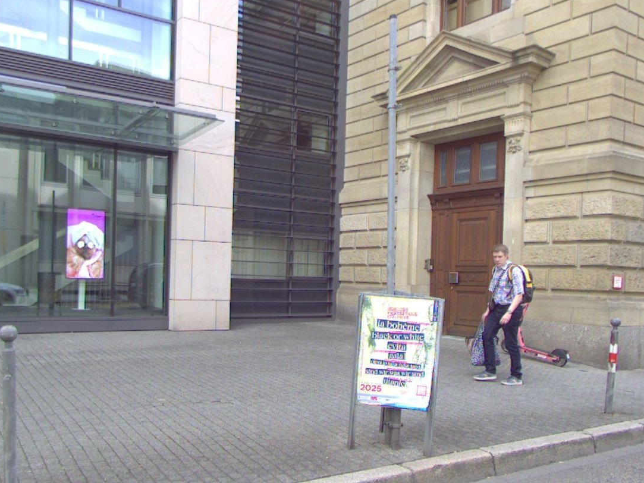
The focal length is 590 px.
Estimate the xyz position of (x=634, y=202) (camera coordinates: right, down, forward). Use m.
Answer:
(5.08, -0.58, 10.36)

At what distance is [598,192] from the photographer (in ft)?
32.7

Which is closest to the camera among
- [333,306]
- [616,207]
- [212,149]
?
[616,207]

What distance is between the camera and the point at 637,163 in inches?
405

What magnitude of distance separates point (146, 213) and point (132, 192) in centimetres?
134

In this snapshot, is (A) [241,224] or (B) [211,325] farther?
(A) [241,224]

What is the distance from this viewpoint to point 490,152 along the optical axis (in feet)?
40.2

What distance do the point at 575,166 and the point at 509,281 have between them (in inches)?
129

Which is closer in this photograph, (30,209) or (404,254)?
(404,254)

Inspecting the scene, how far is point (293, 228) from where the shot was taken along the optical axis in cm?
1396

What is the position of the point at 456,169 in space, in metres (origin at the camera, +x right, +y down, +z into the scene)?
(2.76, -1.43, 12.73)

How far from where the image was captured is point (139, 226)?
3108 cm

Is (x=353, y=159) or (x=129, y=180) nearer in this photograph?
(x=353, y=159)

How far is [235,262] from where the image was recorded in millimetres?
13578

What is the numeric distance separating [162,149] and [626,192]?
8.17 m

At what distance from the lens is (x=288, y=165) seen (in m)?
13.9

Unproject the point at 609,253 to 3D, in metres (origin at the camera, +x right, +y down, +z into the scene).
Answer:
(4.55, 0.22, 9.98)

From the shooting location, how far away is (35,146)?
27551mm

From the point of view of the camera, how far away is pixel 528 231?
10.8 metres

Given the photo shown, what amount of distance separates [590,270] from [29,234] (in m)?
25.4

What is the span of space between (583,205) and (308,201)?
241 inches

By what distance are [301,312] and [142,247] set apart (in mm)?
19549

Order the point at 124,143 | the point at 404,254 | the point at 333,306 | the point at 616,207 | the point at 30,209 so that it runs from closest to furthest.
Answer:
the point at 616,207
the point at 124,143
the point at 404,254
the point at 333,306
the point at 30,209
